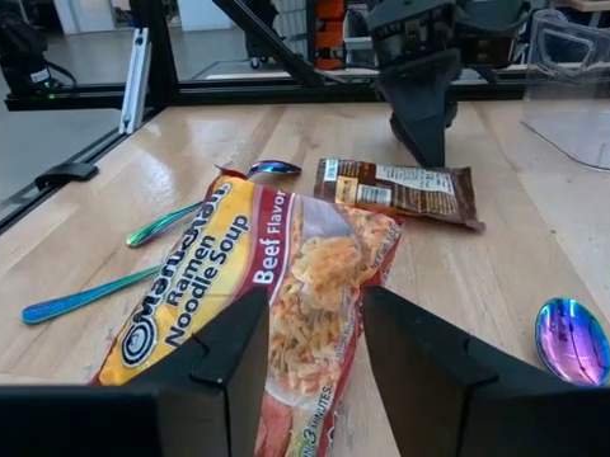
### Is the gripper pointing at the ramen packet near x=292, y=272 tightly enough, meaning within 0.4 inches? (Y/N)
N

### Along the gripper's axis, how far is the ramen packet near x=292, y=272 ahead of the jaws?
The ramen packet near x=292, y=272 is 2.6 inches ahead.

